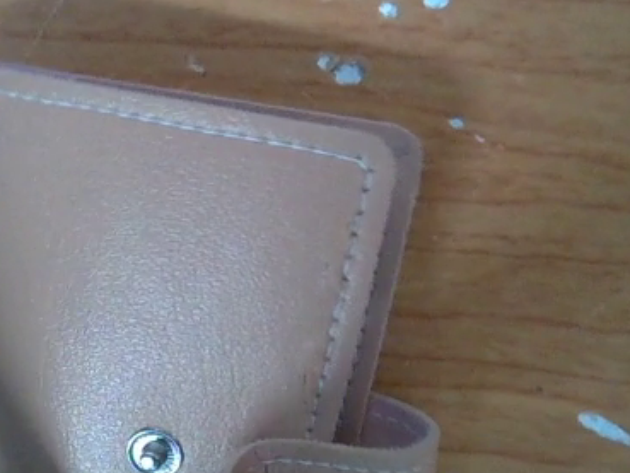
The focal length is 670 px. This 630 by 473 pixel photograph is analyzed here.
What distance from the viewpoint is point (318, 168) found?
0.091 meters

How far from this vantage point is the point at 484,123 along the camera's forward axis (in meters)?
0.097

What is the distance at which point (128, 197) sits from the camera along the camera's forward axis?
0.097 m

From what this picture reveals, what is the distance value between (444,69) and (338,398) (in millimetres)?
48

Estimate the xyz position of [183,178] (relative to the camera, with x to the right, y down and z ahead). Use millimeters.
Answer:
(-19, -8, 95)

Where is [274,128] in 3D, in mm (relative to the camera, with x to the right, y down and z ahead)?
(-6, -15, 93)

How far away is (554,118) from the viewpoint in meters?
0.095

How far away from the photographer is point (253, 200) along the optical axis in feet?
0.305

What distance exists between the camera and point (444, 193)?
0.100m

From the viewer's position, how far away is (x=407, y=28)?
98 millimetres

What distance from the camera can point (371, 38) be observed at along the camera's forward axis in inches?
3.94

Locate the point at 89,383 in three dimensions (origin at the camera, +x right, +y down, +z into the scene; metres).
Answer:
(-0.036, 0.023, 0.101)

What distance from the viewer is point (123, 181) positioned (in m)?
0.096

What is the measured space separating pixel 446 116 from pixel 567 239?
0.078 feet

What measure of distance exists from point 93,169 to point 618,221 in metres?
0.073

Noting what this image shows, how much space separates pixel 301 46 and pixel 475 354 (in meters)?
0.053

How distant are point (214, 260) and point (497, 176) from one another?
0.041m
